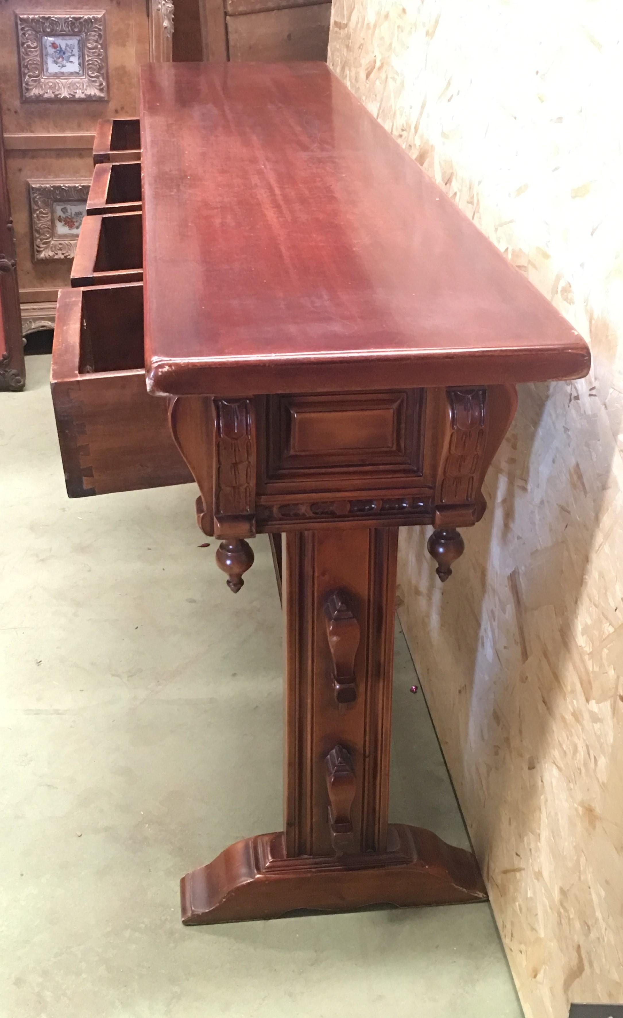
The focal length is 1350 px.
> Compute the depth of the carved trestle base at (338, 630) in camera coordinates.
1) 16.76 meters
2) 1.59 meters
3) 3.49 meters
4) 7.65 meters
2)
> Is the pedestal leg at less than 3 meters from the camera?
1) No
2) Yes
2)
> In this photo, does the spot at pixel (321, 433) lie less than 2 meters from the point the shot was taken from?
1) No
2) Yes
2)
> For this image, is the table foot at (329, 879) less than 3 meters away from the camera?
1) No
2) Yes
2)
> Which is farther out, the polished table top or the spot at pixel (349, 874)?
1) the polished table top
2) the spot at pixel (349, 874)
2)
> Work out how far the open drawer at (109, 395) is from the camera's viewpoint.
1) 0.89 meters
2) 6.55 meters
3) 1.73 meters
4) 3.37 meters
3)
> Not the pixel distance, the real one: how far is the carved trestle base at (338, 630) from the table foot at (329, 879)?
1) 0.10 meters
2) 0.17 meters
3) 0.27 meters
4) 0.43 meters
4)
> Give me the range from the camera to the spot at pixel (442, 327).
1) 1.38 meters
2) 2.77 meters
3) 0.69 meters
1)
